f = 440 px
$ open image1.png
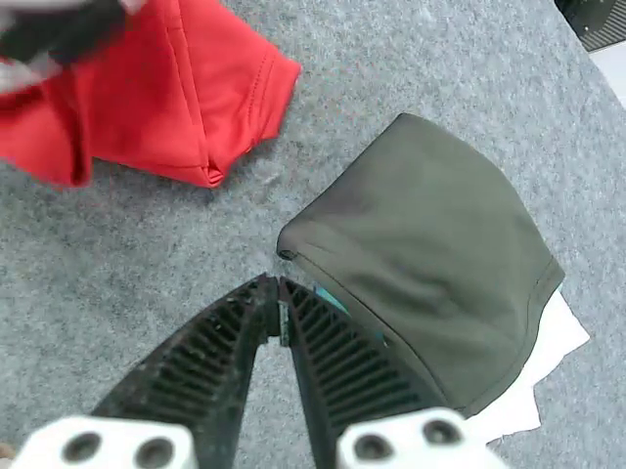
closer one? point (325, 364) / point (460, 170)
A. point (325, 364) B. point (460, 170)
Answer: A.
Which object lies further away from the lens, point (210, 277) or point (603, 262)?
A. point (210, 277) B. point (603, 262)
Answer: B.
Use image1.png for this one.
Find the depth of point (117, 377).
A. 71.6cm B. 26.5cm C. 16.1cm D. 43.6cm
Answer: B.
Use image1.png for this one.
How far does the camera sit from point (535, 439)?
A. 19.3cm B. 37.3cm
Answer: B.
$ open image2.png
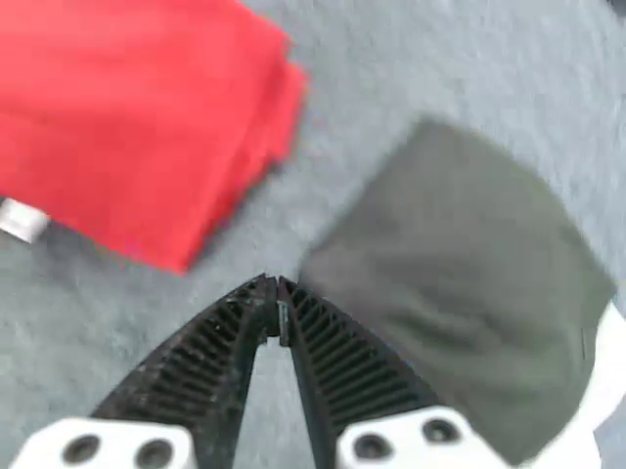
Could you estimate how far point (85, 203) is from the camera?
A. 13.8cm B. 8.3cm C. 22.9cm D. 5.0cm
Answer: C.
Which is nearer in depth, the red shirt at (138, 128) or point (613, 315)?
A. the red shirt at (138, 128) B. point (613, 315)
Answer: A.
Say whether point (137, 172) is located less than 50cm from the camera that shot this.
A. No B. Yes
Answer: B.
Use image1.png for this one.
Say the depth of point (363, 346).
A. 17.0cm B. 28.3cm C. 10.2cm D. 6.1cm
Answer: C.
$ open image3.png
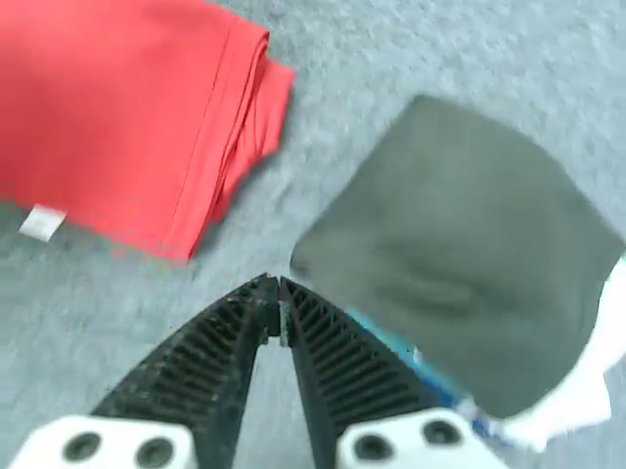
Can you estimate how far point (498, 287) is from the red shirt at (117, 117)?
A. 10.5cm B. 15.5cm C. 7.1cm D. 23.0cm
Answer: D.
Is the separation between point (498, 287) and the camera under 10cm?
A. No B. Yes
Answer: A.
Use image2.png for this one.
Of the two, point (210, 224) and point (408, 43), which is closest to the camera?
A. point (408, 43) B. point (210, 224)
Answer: B.
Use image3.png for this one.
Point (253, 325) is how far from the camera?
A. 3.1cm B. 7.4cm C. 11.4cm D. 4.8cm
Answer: C.
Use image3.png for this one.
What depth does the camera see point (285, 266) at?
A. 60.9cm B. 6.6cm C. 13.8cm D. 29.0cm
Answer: D.
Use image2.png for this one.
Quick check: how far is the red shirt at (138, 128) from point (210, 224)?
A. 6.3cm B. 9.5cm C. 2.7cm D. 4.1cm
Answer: A.
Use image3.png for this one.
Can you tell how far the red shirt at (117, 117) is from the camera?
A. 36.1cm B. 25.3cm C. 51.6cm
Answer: B.
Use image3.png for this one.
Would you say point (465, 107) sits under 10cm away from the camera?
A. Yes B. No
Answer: B.
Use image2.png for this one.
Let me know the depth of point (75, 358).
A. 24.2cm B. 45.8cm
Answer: A.
